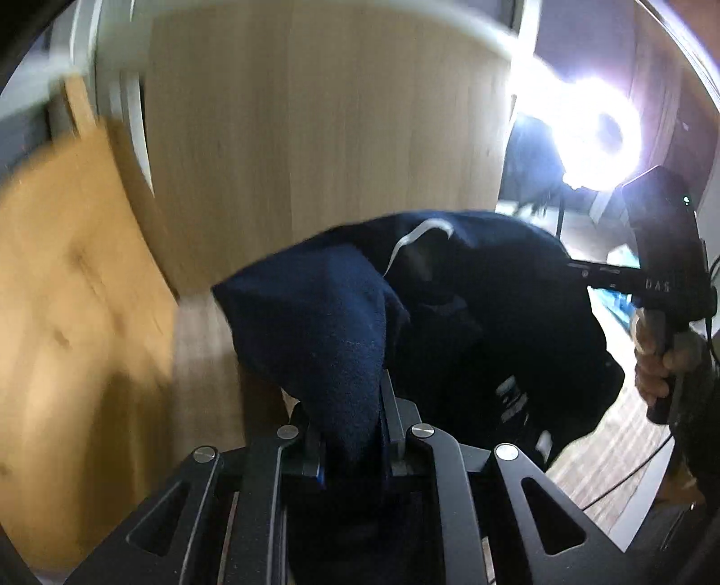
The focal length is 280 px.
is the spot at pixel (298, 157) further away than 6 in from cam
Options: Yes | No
Yes
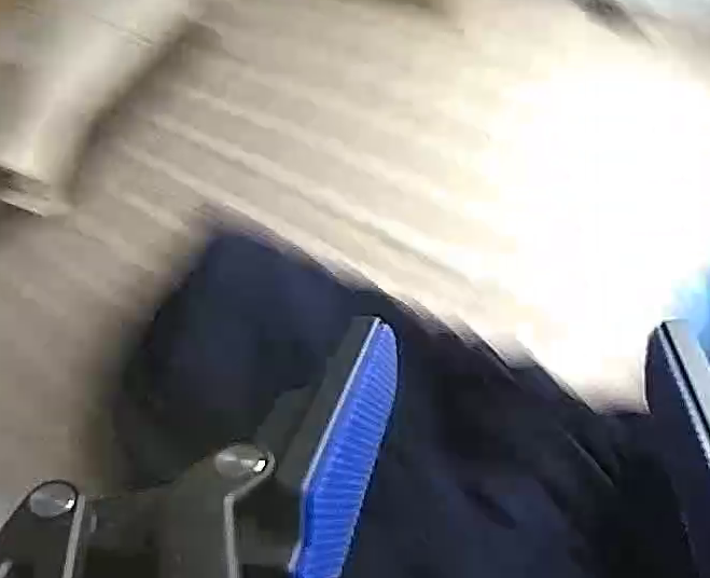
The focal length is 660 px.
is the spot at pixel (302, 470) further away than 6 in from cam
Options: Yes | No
No
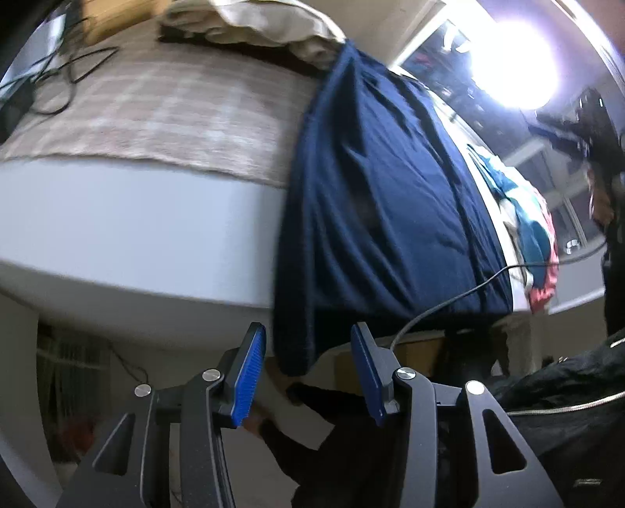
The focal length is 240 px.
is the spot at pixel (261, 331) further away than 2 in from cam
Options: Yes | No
Yes
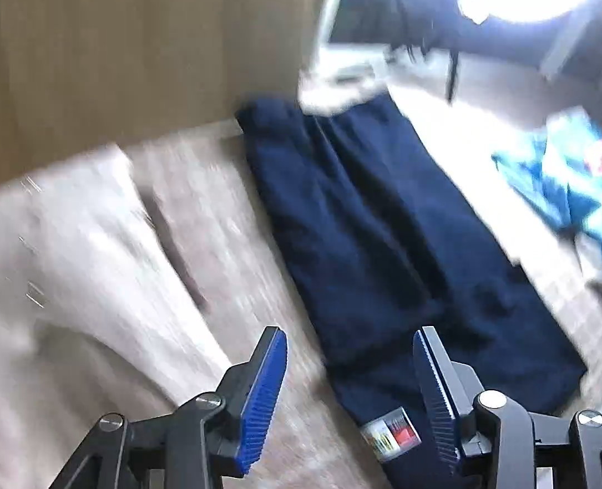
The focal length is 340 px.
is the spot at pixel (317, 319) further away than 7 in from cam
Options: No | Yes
Yes
